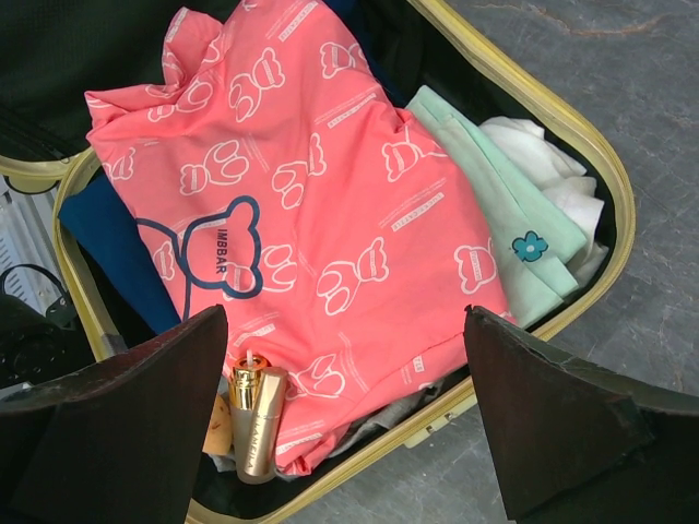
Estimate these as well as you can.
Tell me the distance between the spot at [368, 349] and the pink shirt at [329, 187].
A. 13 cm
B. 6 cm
A. 13 cm

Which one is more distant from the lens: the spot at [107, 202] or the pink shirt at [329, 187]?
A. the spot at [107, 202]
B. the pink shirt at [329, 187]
A. the spot at [107, 202]

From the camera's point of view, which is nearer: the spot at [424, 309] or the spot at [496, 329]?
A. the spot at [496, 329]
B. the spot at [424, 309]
A. the spot at [496, 329]

